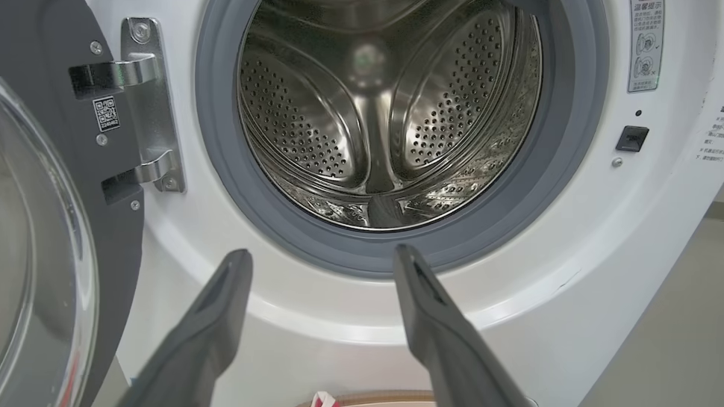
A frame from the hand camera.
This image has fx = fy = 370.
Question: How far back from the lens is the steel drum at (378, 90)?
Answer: 57.5 cm.

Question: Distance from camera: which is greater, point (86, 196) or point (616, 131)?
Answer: Point (616, 131).

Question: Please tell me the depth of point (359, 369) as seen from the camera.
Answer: 40.9 cm.

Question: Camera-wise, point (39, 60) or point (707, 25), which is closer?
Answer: Point (39, 60).

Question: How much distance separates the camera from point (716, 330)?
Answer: 73.4 cm.

